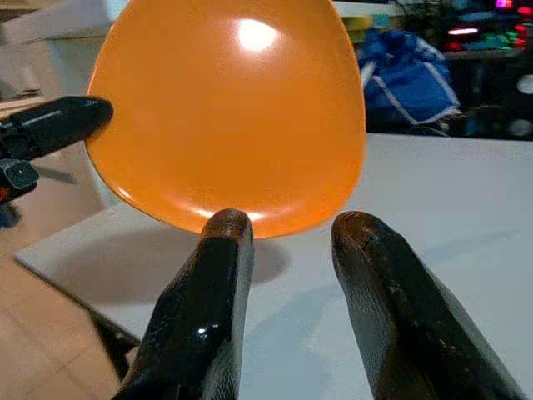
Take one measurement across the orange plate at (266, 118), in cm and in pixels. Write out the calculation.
Real size ≈ 19.8 cm
Opposite edges: (112, 118), (363, 118)
Size in the image = 363 − 112 = 251 px
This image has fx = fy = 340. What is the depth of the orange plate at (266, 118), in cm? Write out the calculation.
Distance from the camera = focal length × real size ÷ size in the image = 340 × 19.8 ÷ 251 = 26.8 cm
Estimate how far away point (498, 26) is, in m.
0.993
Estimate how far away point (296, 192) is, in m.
0.282
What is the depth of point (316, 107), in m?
0.283
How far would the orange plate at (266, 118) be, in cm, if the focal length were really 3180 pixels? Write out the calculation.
Distance from the camera = focal length × real size ÷ size in the image = 3180 × 19.8 ÷ 251 = 250.9 cm
